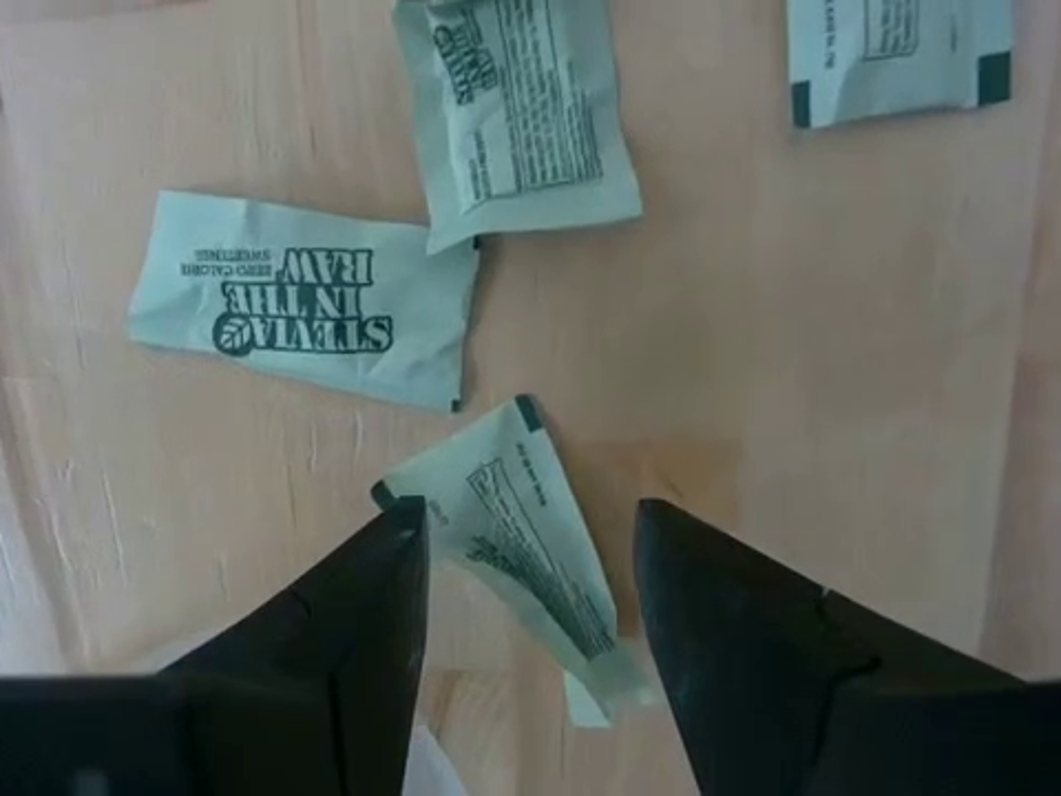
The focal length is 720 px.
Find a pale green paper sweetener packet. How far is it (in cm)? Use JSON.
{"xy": [891, 56], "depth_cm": 10.5}
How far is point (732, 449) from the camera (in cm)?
12.6
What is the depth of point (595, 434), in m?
0.13
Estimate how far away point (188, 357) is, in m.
0.14
